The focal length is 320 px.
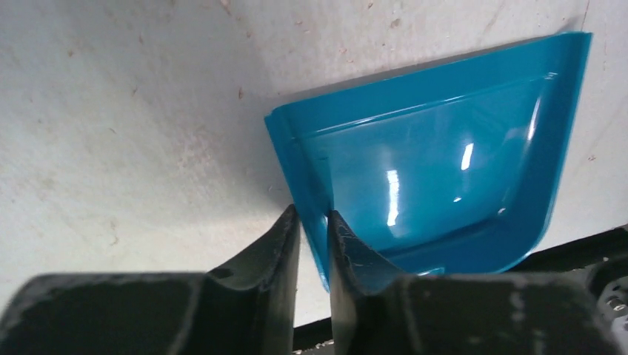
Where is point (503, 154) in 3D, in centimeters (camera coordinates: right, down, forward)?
(9.2, -1.2, 15.5)

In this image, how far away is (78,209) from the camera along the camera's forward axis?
0.131m

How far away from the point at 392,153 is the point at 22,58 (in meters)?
0.135

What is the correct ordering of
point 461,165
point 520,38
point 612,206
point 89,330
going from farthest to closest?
point 612,206 → point 461,165 → point 520,38 → point 89,330

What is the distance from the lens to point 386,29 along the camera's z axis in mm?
112

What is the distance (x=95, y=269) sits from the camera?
0.152 m

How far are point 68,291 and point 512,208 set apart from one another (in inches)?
7.74

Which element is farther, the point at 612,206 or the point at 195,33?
the point at 612,206

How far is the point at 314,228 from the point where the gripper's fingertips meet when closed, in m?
0.008

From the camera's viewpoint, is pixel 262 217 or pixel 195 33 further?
pixel 262 217

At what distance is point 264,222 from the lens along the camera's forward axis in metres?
0.153

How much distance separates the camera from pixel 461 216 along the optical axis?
17.3 centimetres

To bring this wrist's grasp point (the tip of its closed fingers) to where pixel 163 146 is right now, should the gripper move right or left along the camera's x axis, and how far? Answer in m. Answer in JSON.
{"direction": "left", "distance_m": 0.057}

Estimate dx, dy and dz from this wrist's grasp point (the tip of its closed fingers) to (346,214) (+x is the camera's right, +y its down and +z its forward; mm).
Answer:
(17, 0, 8)

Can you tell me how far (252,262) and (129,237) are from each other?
0.300 feet

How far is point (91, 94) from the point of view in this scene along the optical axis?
0.351ft

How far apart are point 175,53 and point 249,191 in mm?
62

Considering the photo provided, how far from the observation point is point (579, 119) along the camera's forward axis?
152 mm

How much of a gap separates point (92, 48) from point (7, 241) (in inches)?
3.82

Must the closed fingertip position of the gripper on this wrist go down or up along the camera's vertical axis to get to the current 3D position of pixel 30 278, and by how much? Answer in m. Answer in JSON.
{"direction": "down", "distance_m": 0.029}

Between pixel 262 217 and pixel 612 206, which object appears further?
pixel 612 206

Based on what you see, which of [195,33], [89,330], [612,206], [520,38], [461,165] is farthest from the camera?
[612,206]

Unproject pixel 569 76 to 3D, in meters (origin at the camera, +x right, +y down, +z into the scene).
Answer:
(0.107, -0.043, 0.133)

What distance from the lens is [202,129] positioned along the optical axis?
0.397 feet

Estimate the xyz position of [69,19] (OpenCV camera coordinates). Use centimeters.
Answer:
(-7.3, -4.8, 9.4)

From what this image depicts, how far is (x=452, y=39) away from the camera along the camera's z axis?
11.8cm

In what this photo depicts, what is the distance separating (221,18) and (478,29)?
9.3 centimetres
